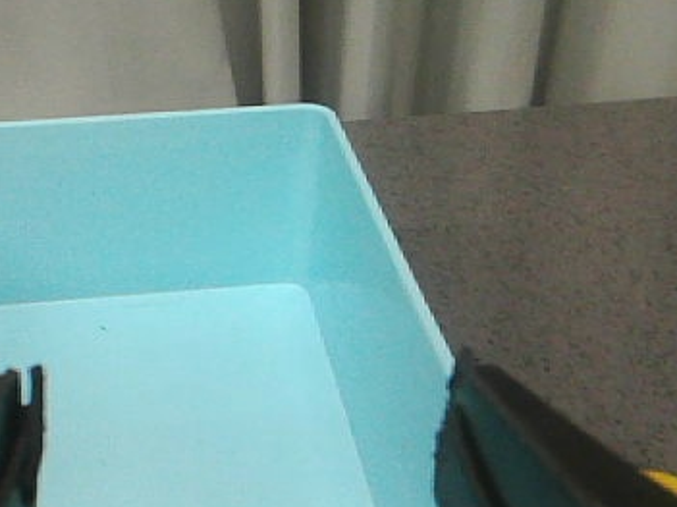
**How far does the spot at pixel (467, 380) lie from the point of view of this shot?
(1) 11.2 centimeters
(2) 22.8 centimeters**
(1) 11.2 centimeters

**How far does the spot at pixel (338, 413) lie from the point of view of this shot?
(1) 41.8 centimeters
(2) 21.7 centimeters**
(1) 41.8 centimeters

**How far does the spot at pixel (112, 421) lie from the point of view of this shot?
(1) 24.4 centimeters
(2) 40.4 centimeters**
(2) 40.4 centimeters

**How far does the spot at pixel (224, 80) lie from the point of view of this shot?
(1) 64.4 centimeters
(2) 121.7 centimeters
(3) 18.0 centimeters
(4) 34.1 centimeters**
(1) 64.4 centimeters

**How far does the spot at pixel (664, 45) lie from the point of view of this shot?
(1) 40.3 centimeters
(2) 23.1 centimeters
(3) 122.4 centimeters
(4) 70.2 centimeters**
(4) 70.2 centimeters

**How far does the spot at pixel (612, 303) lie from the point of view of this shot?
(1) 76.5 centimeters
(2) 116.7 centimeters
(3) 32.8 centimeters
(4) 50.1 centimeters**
(4) 50.1 centimeters

